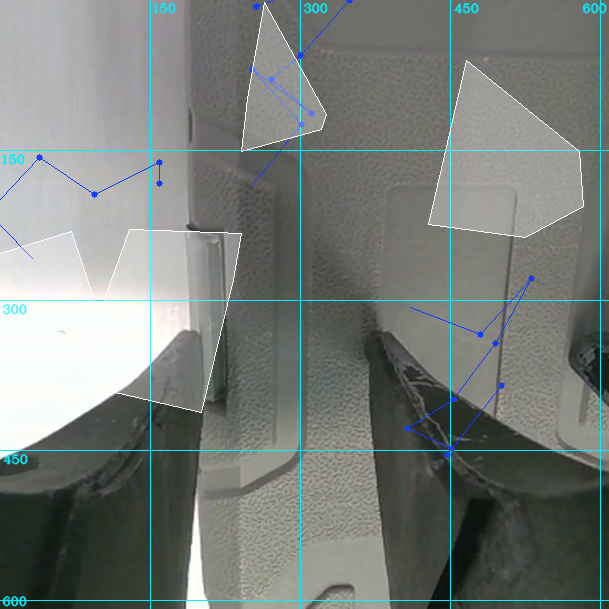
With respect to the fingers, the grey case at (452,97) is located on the right.
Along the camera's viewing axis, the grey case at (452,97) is 5 inches out.
